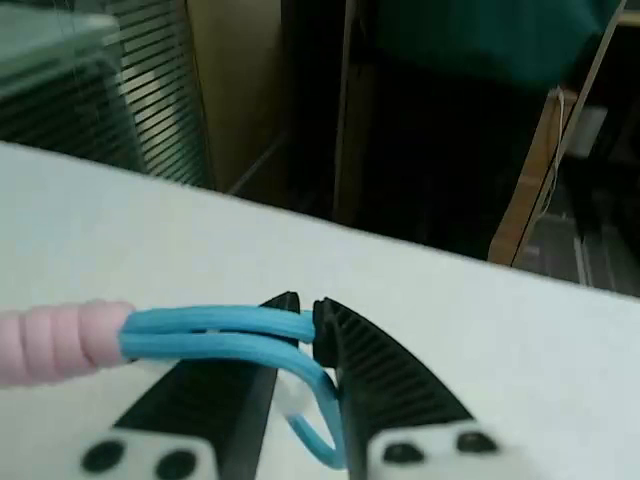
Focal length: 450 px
What depth would a depth sensor at the camera report for the spot at pixel [57, 32]?
Answer:
The depth is 71.8 cm.
Tell me how far into the scene the spot at pixel [407, 380] sits, measured from the camera.
Answer:
9.6 cm or so.
Can you tell how far the spot at pixel [143, 366] is from the camera?
Answer:
The spot at pixel [143, 366] sits about 27.0 cm away.
Is the distance from the camera to the spot at pixel [234, 124] smaller than the distance from the camera to the spot at pixel [154, 466]? (yes/no)
Answer:
No.
What distance is the spot at pixel [625, 238] from the camera at?
Answer:
The camera is 159.9 cm from the spot at pixel [625, 238].
How far away from the viewer does the spot at pixel [459, 432] sit?
Answer:
It's 7.9 cm away.
I want to know how far the spot at pixel [143, 366] is from the spot at pixel [407, 380].
Answer:
About 22.1 cm, straight-line.
